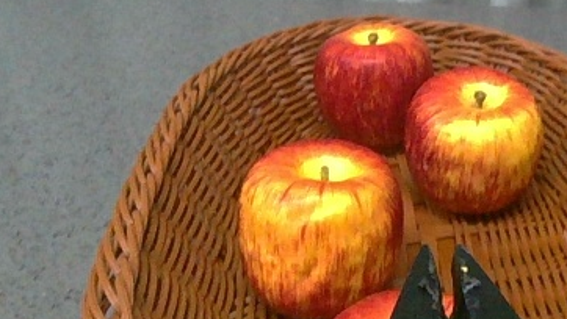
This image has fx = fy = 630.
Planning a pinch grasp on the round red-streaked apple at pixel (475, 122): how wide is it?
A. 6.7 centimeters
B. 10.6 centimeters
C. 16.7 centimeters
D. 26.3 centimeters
A
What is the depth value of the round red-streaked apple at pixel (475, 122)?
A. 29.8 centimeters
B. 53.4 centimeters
A
